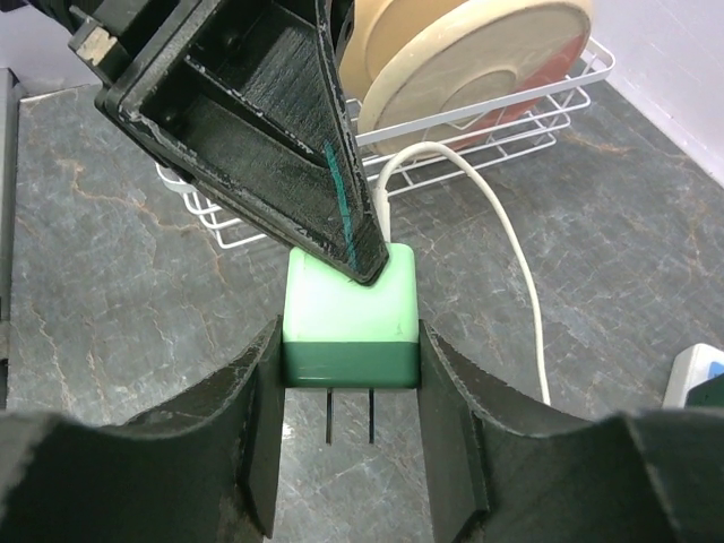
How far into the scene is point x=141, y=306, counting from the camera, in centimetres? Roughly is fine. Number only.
39
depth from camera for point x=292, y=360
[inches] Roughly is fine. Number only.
5
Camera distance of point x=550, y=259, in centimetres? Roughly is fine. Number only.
42
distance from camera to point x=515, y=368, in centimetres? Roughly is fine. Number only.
36
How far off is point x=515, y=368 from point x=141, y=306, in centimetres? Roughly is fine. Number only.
32
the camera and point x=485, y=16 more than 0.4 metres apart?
no
